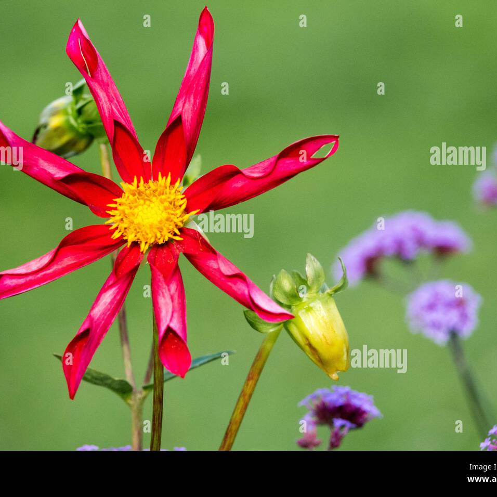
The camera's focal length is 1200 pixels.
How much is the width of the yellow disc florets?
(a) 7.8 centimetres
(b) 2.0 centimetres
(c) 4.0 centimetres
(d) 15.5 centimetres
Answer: (b) 2.0 centimetres
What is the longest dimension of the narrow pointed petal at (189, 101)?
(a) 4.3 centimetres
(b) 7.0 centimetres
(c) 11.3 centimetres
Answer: (a) 4.3 centimetres
